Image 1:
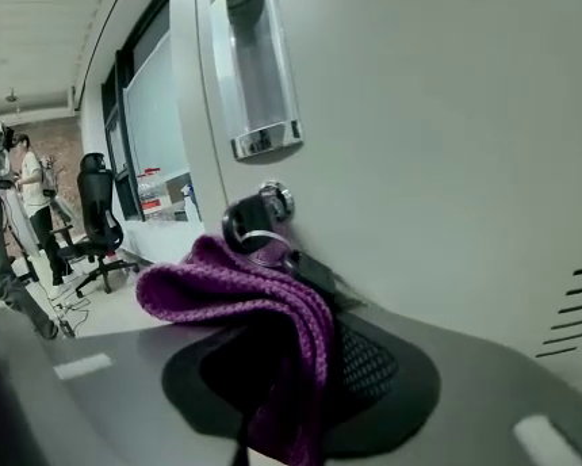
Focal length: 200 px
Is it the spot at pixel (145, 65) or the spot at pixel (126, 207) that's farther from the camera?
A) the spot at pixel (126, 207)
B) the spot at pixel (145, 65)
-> A) the spot at pixel (126, 207)
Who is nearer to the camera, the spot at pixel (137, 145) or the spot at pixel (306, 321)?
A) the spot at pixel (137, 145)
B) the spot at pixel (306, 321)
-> B) the spot at pixel (306, 321)
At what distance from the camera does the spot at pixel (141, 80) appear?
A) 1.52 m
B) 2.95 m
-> A) 1.52 m
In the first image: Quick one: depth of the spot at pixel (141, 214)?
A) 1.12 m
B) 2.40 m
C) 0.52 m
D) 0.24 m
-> B) 2.40 m
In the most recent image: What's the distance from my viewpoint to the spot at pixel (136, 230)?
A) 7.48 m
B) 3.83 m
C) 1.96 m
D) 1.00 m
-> C) 1.96 m
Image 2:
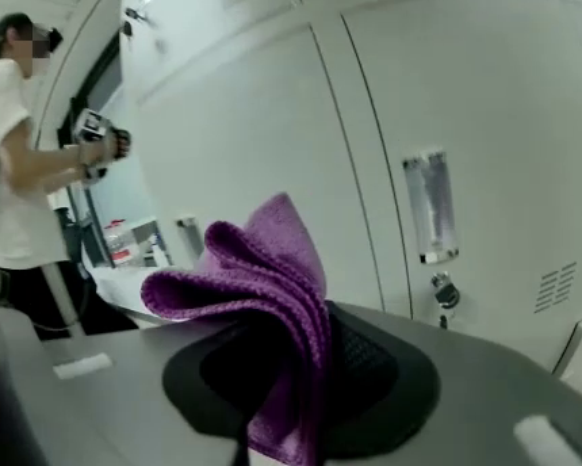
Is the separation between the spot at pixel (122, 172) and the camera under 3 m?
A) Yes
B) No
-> A) Yes
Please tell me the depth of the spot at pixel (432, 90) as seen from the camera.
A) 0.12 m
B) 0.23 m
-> A) 0.12 m
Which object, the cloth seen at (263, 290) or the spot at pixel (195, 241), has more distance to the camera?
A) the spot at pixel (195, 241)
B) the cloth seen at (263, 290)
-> A) the spot at pixel (195, 241)
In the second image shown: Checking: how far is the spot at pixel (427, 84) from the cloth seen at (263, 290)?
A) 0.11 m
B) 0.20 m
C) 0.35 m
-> B) 0.20 m
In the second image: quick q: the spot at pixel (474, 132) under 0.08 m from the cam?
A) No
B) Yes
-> A) No
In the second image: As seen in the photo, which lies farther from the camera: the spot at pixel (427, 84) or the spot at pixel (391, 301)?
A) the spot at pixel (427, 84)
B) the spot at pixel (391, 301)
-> B) the spot at pixel (391, 301)
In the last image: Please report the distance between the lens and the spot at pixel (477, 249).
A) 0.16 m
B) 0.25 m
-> A) 0.16 m
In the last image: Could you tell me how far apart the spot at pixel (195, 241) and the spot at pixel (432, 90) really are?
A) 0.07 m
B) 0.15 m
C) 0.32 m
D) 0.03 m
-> C) 0.32 m
